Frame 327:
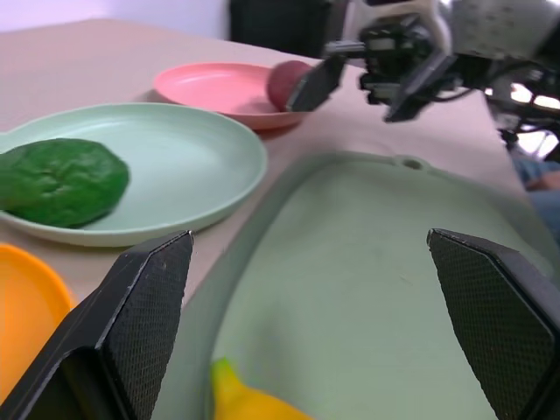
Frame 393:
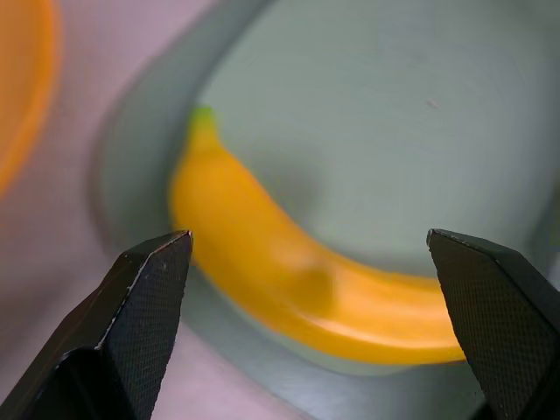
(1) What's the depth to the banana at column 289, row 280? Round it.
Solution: 5 inches
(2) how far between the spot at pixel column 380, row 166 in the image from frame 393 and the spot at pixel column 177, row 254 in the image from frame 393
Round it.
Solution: 5 inches
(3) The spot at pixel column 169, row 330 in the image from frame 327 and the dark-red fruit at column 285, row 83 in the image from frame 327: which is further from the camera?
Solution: the dark-red fruit at column 285, row 83 in the image from frame 327
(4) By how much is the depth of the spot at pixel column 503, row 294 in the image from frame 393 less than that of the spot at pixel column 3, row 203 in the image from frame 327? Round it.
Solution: 5 inches
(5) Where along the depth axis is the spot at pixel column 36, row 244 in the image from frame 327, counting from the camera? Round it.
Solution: 8 inches
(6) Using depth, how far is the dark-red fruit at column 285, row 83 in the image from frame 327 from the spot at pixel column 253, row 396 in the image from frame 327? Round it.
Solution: 13 inches
